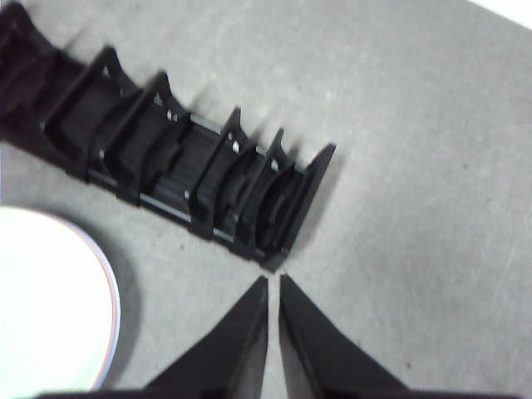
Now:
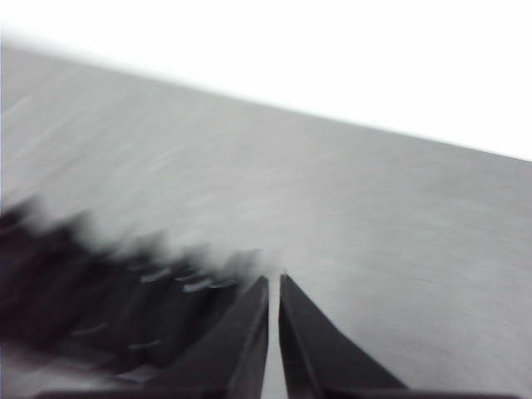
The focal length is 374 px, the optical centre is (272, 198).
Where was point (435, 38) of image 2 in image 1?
out of view
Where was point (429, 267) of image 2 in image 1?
[496, 186]
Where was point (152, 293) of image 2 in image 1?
[228, 164]
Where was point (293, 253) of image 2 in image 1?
[363, 147]
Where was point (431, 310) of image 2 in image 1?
[484, 229]
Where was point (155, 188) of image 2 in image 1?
[231, 48]
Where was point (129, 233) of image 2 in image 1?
[205, 96]
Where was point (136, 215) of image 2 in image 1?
[212, 77]
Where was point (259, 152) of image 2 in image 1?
[347, 21]
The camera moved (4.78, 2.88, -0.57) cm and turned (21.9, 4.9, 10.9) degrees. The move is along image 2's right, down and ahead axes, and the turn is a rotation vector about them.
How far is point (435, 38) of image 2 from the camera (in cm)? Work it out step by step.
Same point in image 1: out of view, so can't triangulate
Estimated depth: about 56.1 cm
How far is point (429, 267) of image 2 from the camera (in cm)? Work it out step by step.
Same point in image 1: (496, 186)
Lens distortion: small
Without the rotation = (496, 186) rotated by (-21.9, -4.9, -10.9) degrees = (470, 290)
Disparity in x = 470 - 429 = 41 px
Pixels from centre = 470 - 272 = 198 px
Depth = (focal length * move right - pixels from centre * move ahead) / disparity = (374 * 4.78 - 198 * (-0.57)) / 41 = (1787.72 - (-112.86)) / 41 = 1900.58 / 41 = 46.4 cm
